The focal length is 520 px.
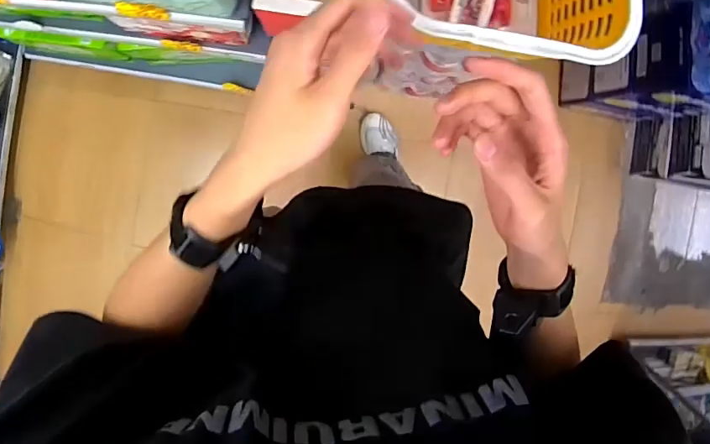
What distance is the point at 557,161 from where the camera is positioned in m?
0.325

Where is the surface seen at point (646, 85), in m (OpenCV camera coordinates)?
(0.804, -0.298, 1.198)

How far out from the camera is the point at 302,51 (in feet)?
0.985

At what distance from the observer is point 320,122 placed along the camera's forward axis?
1.006ft

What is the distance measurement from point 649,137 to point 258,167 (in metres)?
1.811

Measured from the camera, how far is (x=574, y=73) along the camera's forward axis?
5.056ft

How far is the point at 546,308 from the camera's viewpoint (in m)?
0.415

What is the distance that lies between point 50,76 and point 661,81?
6.165 ft

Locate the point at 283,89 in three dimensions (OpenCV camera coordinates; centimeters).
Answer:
(-4.3, -8.0, 30.5)

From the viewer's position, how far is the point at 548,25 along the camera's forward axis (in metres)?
0.669

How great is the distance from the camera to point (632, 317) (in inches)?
72.09

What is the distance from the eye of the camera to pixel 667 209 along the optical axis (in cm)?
178.3

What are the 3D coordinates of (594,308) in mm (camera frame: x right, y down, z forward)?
(939, 361, 1841)

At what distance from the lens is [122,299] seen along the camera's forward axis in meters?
0.415
